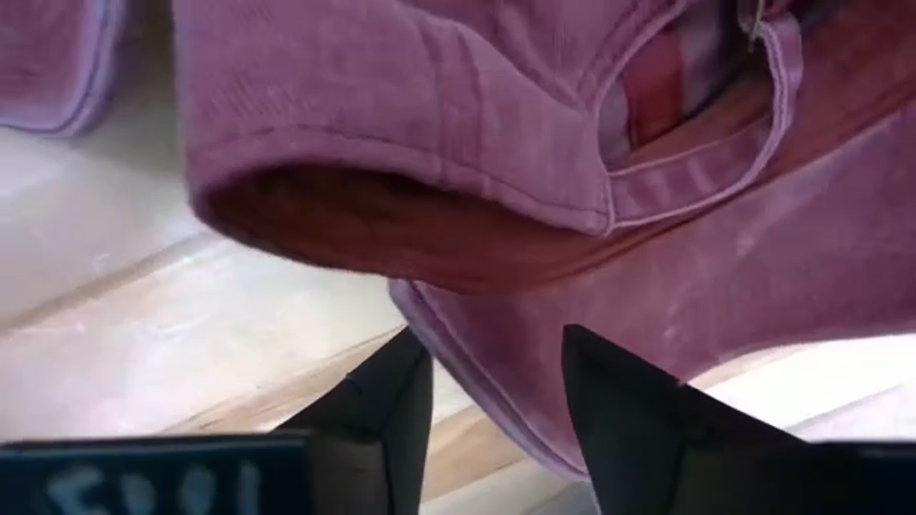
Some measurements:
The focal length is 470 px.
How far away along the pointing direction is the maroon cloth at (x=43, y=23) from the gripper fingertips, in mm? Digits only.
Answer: 11
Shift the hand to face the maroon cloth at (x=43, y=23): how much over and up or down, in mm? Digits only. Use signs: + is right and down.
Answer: [-98, -69]
